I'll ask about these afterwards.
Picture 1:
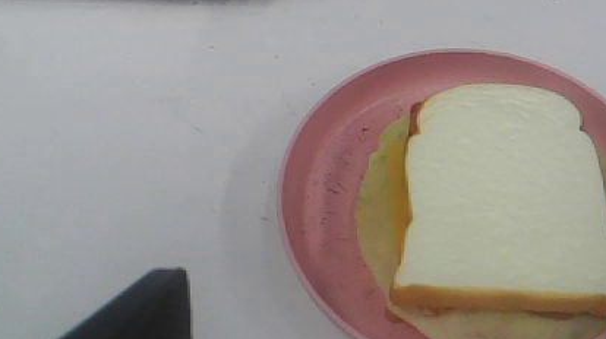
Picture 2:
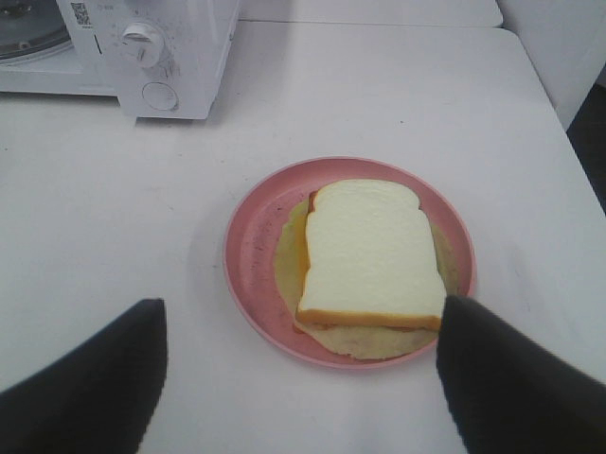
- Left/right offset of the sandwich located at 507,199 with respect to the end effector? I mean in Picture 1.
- For the sandwich located at 507,199: 57 millimeters to the right.
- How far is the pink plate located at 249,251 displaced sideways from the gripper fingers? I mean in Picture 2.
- Close to 42 millimeters to the left.
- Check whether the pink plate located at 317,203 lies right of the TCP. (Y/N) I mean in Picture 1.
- N.
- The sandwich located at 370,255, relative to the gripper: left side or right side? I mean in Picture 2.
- Confirmed: right.
